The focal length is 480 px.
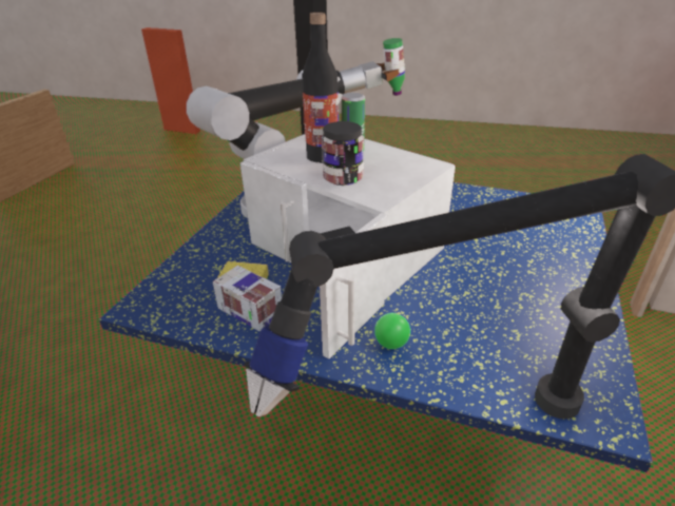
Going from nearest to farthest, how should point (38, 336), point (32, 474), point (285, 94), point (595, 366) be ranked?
point (595, 366)
point (285, 94)
point (32, 474)
point (38, 336)

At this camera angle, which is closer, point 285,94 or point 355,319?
point 355,319

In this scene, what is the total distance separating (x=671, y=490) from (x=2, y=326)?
229.8 centimetres

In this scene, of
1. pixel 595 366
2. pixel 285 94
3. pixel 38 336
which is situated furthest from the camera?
pixel 38 336

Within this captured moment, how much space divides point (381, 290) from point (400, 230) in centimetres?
37.5

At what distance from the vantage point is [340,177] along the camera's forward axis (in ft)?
3.210

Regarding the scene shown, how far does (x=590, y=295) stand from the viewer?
657 millimetres

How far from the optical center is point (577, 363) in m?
0.718

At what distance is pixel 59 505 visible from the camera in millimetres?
1298

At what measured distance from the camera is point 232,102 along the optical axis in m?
1.095

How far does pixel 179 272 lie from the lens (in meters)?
1.128

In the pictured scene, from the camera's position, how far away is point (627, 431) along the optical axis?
0.751m

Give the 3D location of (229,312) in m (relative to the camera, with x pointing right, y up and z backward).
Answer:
(-0.222, -0.123, -0.999)

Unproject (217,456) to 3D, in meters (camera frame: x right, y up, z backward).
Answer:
(-0.345, -0.589, -1.400)

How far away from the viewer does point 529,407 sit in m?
0.794

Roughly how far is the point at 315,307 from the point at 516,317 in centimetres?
41.6

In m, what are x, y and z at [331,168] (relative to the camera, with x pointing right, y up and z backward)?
(-0.011, 0.172, -0.973)

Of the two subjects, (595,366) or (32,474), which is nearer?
(595,366)

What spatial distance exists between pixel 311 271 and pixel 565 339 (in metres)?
0.404

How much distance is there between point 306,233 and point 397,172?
43.7 cm

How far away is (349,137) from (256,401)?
52.3cm

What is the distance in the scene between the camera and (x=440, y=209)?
109.3cm

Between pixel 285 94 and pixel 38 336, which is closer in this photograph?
pixel 285 94
